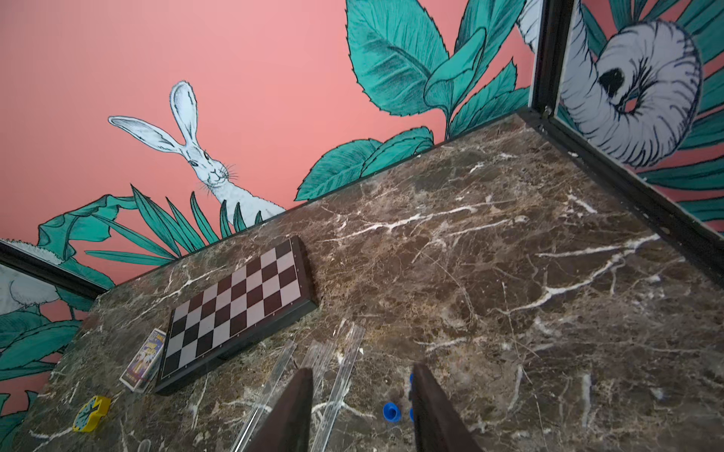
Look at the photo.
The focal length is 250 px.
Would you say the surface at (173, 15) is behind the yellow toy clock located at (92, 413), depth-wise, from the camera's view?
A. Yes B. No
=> B
